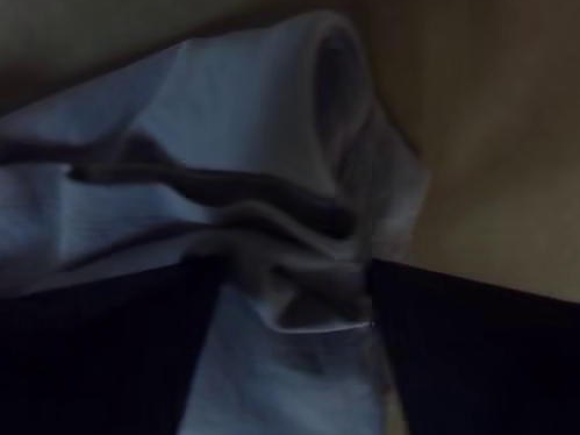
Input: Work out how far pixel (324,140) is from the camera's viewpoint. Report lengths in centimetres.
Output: 9.7 centimetres
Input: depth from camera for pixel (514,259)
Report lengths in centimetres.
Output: 12.4 centimetres
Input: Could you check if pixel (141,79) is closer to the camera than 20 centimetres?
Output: Yep
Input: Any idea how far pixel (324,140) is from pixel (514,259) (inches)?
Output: 3.2 inches
